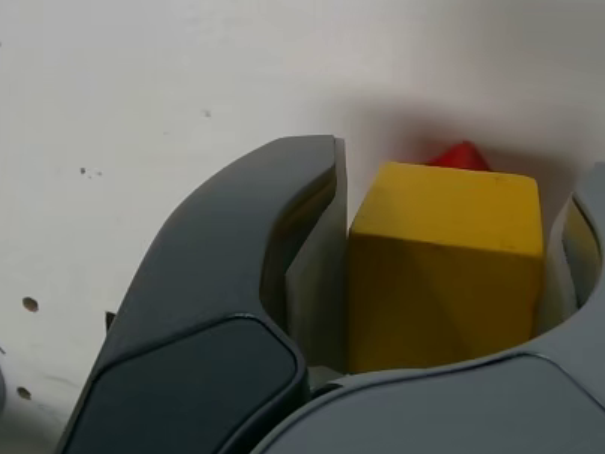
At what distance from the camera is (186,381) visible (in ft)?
0.231

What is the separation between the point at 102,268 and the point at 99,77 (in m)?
0.088

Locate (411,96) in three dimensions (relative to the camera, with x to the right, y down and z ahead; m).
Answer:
(0.035, -0.041, 0.184)

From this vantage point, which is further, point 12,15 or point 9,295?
point 9,295

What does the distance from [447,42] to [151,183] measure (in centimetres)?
12.3

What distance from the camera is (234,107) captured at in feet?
0.666

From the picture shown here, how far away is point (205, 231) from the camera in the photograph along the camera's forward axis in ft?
0.303

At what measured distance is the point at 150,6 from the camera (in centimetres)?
19.4

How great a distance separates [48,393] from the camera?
0.315m

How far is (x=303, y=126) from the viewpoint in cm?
19.9

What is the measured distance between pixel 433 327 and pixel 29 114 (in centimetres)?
18.5

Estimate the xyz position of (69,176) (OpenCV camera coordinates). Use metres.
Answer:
(-0.094, -0.021, 0.239)

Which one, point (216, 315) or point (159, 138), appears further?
point (159, 138)

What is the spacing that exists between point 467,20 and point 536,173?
53 millimetres

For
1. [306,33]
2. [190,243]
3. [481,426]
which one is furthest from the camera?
[306,33]

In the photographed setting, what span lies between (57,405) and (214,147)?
0.191 metres

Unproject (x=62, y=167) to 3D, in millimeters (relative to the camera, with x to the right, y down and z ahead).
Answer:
(-96, -24, 238)

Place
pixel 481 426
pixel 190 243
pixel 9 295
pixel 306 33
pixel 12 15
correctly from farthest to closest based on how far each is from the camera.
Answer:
pixel 9 295 > pixel 12 15 > pixel 306 33 > pixel 190 243 > pixel 481 426

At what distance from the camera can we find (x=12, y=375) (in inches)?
12.34

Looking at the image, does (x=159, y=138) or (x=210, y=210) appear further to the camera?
(x=159, y=138)

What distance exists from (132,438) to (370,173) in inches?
5.82

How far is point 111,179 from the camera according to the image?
234 mm

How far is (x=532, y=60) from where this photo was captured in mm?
168
